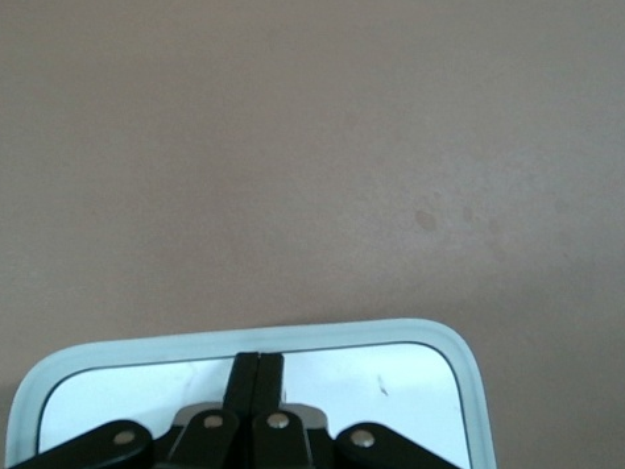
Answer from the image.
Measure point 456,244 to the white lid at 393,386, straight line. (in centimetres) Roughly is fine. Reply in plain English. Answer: Best guess: 14 cm.
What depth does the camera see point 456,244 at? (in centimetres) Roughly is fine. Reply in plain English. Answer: The camera is 30 cm from point 456,244.
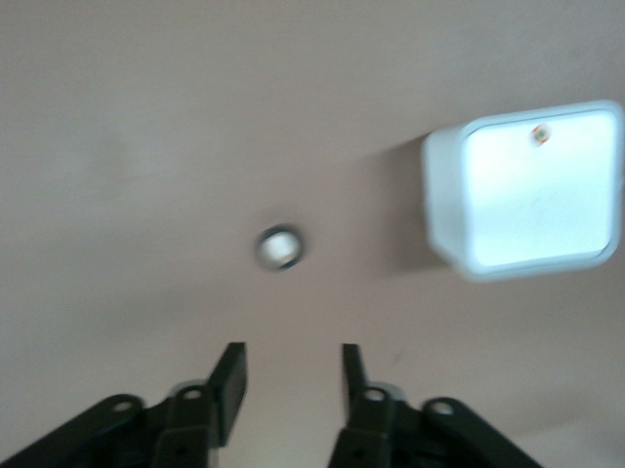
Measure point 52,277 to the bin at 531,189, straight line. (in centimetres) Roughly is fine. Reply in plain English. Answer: Best guess: 56 cm.
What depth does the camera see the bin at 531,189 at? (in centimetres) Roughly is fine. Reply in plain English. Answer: The camera is 35 cm from the bin at 531,189.
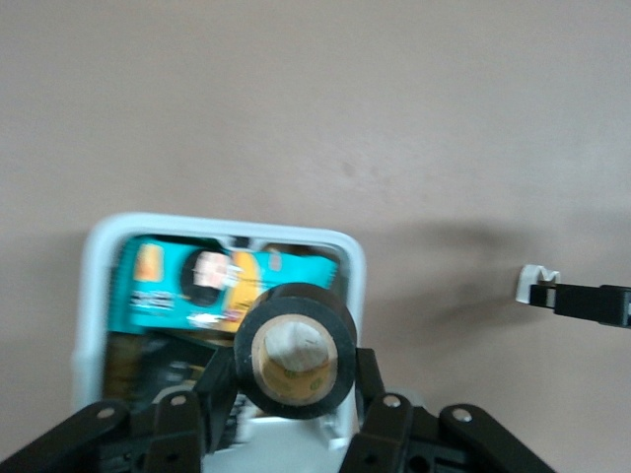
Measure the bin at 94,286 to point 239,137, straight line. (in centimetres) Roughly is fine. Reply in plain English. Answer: Best guess: 17 cm.
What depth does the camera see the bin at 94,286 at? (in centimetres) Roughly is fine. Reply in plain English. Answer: The camera is 19 cm from the bin at 94,286.
